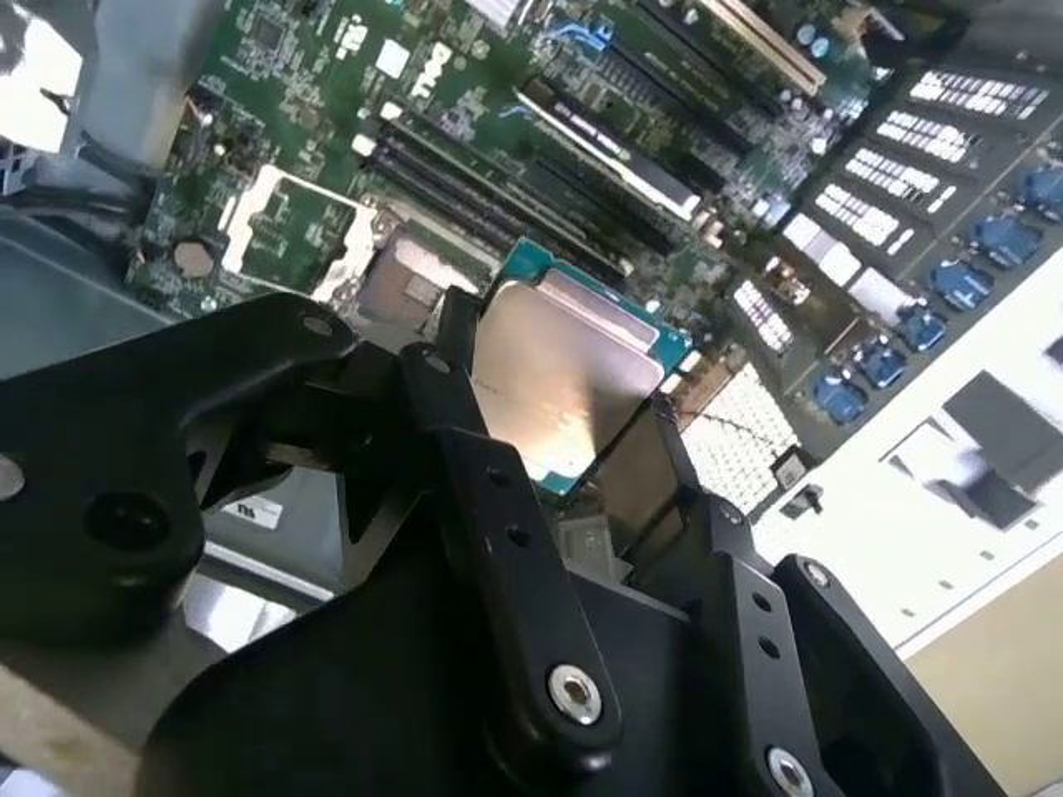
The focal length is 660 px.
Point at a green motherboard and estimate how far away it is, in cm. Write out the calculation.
Location: (301, 166)
Edges: (171, 162), (816, 162)
Apparent size = 816 - 171 = 645 px
Physical size ≈ 33.2 cm
Depth = focal length × physical size / apparent size = 660 × 33.2 / 645 = 34.0 cm
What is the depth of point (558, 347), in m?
0.14
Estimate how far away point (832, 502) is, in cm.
26.0
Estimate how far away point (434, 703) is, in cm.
6.4
